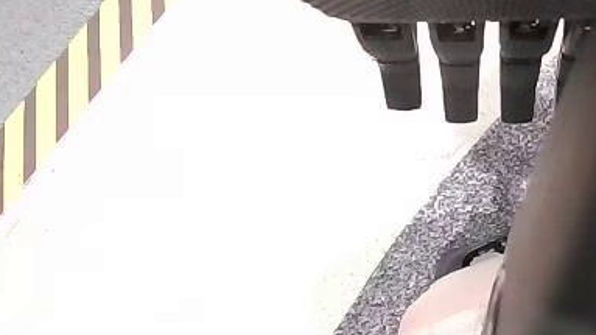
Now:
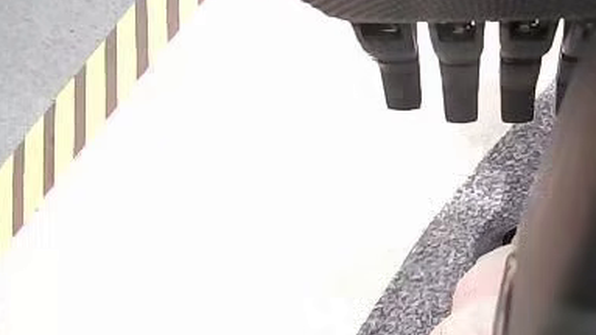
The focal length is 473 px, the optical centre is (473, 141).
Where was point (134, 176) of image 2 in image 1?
[85, 202]
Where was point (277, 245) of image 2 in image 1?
[234, 271]
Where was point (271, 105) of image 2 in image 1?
[227, 126]
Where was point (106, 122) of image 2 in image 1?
[56, 146]
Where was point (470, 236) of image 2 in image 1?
[432, 257]
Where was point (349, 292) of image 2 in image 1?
[308, 318]
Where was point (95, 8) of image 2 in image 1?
[46, 28]
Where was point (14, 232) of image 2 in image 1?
out of view
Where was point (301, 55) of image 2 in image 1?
[258, 75]
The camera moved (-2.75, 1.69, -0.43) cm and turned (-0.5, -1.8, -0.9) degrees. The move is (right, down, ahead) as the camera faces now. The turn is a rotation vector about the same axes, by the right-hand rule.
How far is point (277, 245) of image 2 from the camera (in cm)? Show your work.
In image 1: (234, 271)
Lens distortion: small
Without the rotation = (234, 271) rotated by (0.5, 1.8, 0.9) degrees = (251, 261)
Disparity in x = 251 - 277 = -26 px
Pixels from centre = 251 - 473 = -222 px
Depth = (focal length · move right - pixels from centre · move ahead) / disparity = (473 · (-2.75) - (-222) · (-0.43)) / (-26) = (-1300.75 - 95.46) / (-26) = -1396.21 / (-26) = 53.7 cm
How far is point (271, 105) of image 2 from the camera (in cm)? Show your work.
In image 1: (227, 126)
Lens distortion: small
Without the rotation = (227, 126) rotated by (0.5, 1.8, 0.9) degrees = (246, 118)
Disparity in x = 246 - 271 = -25 px
Pixels from centre = 246 - 473 = -227 px
Depth = (focal length · move right - pixels from centre · move ahead) / disparity = (473 · (-2.75) - (-227) · (-0.43)) / (-25) = (-1300.75 - 97.61) / (-25) = -1398.36 / (-25) = 55.9 cm
